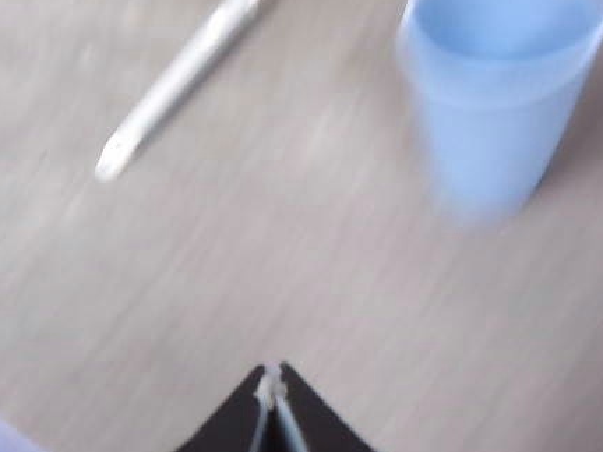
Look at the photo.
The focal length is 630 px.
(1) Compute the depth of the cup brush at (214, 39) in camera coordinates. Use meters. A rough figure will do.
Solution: 0.47 meters.
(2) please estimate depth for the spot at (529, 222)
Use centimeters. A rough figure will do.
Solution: 34 centimeters.
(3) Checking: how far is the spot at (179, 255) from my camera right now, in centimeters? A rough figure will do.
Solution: 37 centimeters.
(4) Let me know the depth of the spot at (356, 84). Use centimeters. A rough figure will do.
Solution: 42 centimeters.
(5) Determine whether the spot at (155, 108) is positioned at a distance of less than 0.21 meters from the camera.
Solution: No.
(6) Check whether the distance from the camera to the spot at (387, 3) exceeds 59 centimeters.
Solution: No.
